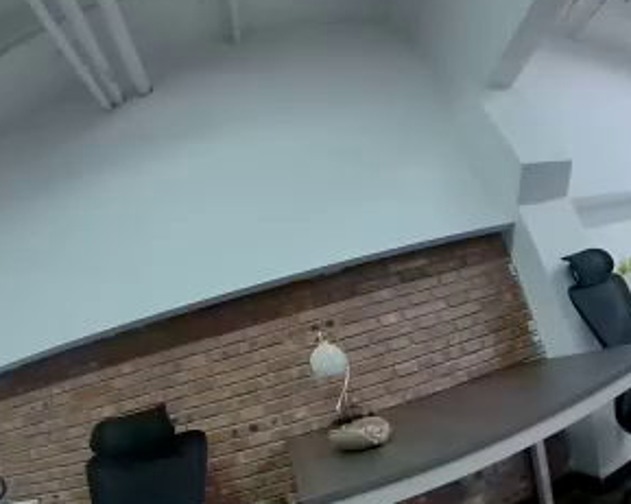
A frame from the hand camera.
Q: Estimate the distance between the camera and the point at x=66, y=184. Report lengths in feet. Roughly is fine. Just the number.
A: 5
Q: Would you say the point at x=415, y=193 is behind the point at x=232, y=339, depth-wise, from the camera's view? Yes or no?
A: yes
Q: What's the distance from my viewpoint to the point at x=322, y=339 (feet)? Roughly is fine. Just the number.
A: 4
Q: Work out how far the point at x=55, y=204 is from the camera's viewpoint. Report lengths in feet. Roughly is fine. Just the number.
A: 5
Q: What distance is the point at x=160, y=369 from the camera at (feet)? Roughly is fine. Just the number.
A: 4
